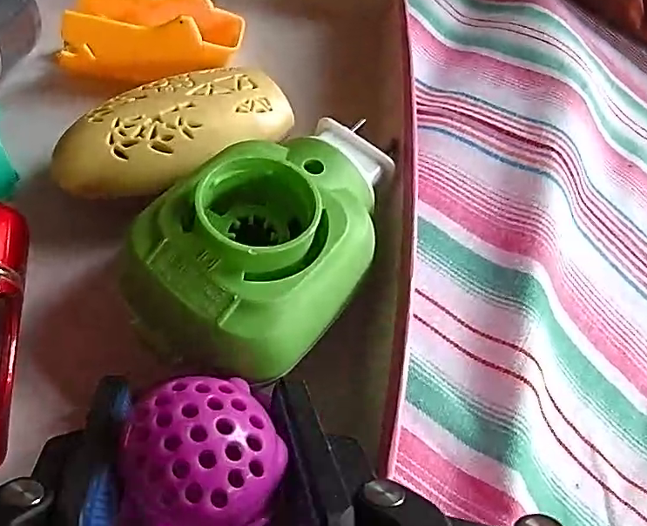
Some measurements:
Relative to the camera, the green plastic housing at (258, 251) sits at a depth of 10.8 cm.
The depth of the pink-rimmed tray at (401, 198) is 14.3 cm.
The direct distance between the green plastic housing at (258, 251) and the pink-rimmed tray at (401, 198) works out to 5.2 cm.
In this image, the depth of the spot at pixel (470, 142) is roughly 20.4 cm.
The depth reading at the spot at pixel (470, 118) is 21.3 cm.
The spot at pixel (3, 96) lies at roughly 17.2 cm from the camera.
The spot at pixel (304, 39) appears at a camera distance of 21.8 cm.
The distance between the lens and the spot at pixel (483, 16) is 27.5 cm.
